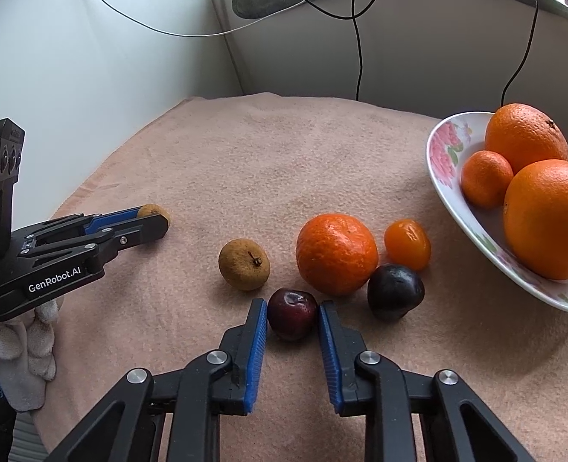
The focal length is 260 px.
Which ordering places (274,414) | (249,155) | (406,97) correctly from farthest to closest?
(406,97), (249,155), (274,414)

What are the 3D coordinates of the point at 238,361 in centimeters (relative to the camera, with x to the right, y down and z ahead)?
(-1.5, 4.1, 7.5)

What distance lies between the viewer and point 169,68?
347 millimetres

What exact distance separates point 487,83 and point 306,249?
36.5 centimetres

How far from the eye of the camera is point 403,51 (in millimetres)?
279

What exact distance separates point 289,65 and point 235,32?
13.6 cm

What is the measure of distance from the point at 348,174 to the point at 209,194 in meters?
0.11

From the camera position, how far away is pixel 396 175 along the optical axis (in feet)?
0.56

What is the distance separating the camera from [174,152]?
0.28 metres

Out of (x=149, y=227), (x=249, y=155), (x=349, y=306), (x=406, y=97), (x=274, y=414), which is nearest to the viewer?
(x=274, y=414)

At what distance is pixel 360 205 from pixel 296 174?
58mm

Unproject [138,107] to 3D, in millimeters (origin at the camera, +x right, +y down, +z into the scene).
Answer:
(-227, -194, 331)

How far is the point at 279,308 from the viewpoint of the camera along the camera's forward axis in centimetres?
11.3

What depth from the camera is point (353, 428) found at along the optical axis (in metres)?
0.08

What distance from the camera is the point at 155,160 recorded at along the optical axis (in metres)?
0.28

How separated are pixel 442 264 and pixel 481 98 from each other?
31.3 cm

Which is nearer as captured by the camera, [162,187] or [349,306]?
[349,306]

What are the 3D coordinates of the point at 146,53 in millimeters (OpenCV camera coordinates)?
(-215, -280, 300)

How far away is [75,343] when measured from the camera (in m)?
0.14

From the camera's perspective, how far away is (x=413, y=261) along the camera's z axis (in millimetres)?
118

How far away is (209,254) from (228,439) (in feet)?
0.37

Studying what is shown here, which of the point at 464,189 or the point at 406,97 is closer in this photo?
the point at 464,189

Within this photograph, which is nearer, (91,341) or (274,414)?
(274,414)
